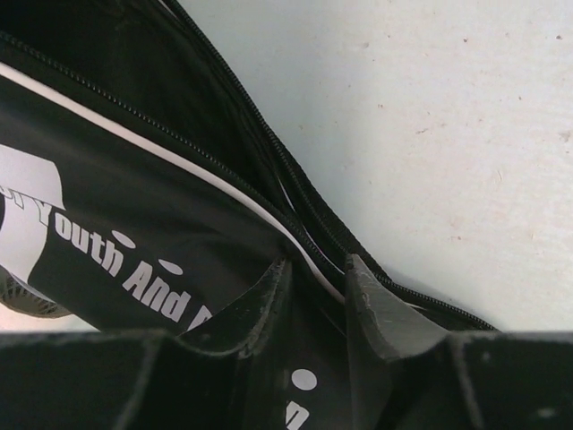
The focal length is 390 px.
pixel (44,343) depth value (cm): 3.6
depth reading for pixel (494,122) (cm): 15.1
farther from lens, pixel (426,102) or pixel (335,192): pixel (335,192)
d(pixel (494,122), pixel (44,343)) (cm): 16.5
Euclidean pixel (326,115)–pixel (426,102) (cm): 4.7
sensor-to-pixel (375,174) distance (cm): 18.0
